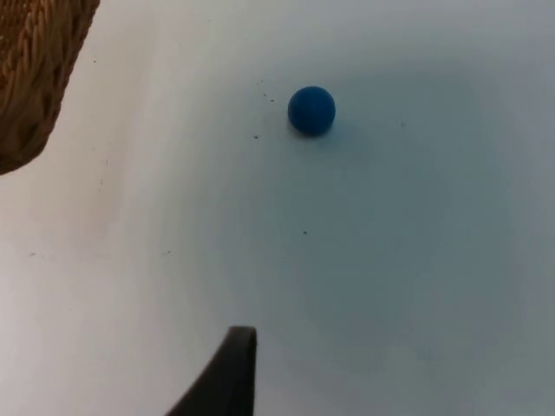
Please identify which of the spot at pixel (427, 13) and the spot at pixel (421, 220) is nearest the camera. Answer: spot at pixel (421, 220)
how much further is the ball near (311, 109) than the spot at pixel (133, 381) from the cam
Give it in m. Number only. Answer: 0.068
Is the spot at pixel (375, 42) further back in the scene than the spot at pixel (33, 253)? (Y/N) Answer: Y
